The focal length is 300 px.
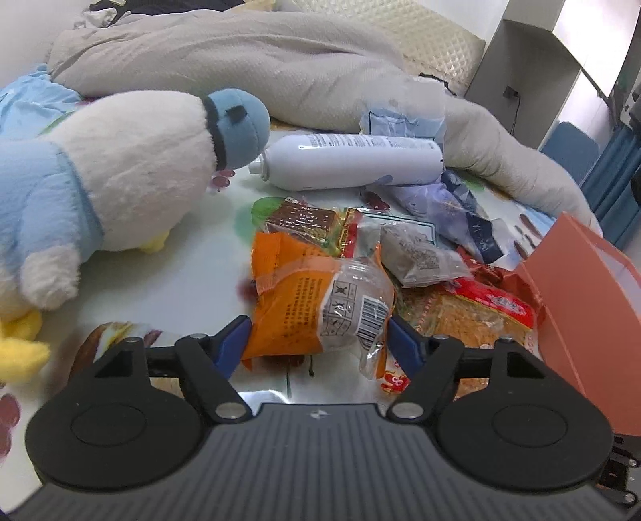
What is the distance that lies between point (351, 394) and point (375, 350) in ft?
0.162

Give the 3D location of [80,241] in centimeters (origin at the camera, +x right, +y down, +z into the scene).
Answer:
(-11.7, -0.5, 11.2)

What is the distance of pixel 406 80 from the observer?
18.98 inches

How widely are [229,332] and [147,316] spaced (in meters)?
0.083

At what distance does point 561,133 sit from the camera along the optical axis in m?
1.255

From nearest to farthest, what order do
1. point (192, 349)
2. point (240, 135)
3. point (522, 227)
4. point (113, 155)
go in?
1. point (192, 349)
2. point (113, 155)
3. point (240, 135)
4. point (522, 227)

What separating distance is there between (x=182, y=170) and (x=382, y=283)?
0.420 ft

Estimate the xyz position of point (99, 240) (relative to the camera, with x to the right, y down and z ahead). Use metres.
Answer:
(-0.124, -0.006, 0.135)

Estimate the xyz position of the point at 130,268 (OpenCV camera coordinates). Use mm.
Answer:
(-135, 12, 182)

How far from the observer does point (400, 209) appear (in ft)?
1.170

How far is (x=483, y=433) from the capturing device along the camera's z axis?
4.7cm

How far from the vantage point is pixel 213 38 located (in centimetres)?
35.0

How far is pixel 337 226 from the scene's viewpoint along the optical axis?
279mm

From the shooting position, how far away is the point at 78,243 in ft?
0.361

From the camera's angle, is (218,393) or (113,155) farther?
(113,155)

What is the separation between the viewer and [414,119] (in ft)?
1.392

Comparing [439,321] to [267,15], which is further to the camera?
[267,15]

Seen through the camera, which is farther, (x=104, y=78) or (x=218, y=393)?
(x=104, y=78)

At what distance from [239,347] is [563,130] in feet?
6.595

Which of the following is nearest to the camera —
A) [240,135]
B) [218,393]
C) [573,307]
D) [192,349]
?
[218,393]

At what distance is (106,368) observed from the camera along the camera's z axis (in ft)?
0.222

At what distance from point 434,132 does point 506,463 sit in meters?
0.454

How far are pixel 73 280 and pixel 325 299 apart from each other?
0.124 m
